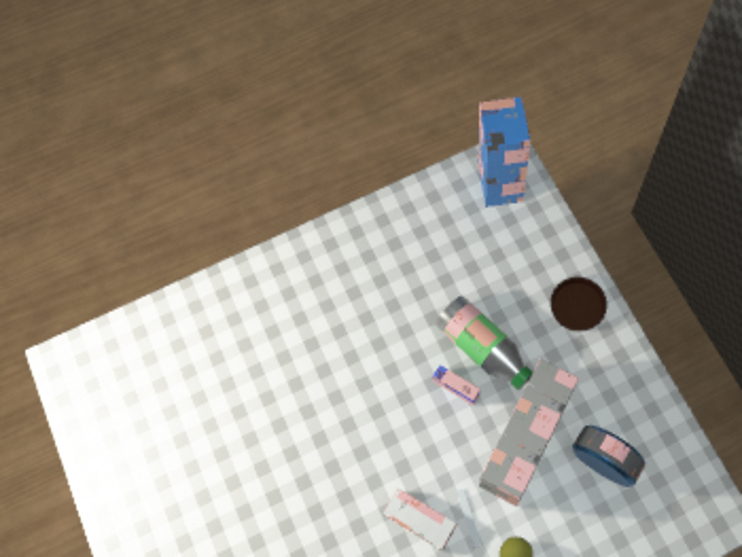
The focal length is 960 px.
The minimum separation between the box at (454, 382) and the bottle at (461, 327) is 0.9 inches.
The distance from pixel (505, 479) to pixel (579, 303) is 10.6 inches.
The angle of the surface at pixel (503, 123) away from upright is 90°.
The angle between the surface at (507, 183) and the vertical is 0°.
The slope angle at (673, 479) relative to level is 0°.
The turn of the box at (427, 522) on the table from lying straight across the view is 32°.
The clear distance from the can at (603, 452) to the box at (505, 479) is 1.1 inches.
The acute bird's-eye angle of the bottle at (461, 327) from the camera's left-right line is 46°.
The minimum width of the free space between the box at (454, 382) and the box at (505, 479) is 2.0 inches.
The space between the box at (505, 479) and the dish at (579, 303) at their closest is 2.7 inches.
